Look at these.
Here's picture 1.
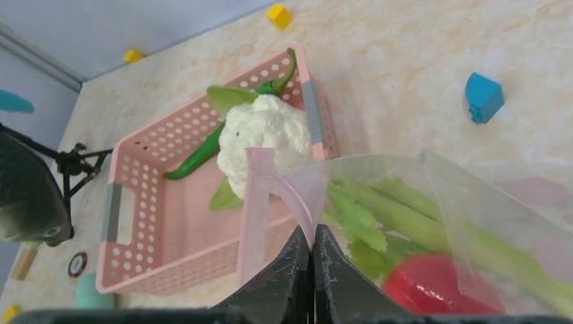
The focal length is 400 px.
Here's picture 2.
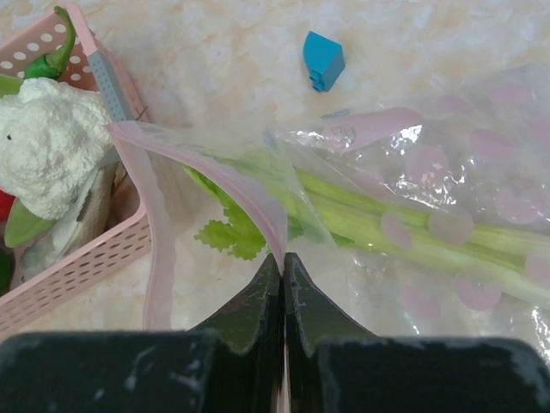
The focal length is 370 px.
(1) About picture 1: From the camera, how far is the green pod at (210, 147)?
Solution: Its depth is about 21.9 inches.
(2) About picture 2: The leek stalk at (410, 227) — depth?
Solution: I'd estimate 11.2 inches.
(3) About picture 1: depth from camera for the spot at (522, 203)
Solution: I'd estimate 12.8 inches.
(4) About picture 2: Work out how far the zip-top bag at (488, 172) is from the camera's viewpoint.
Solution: 10.9 inches or so.
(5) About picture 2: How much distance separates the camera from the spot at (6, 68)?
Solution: Estimated at 13.4 inches.
